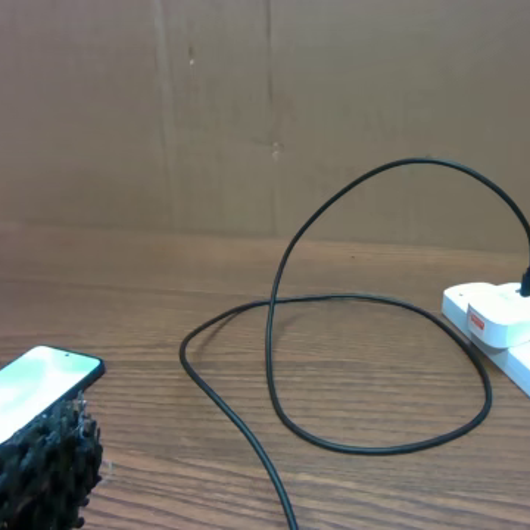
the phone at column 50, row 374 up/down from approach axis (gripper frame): 16.6 cm down
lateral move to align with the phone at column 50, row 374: 23.0 cm left
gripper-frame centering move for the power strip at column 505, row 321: 13.0 cm right / 12.7 cm down
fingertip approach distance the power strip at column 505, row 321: 25.2 cm
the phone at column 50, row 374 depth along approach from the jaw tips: 23.2 cm
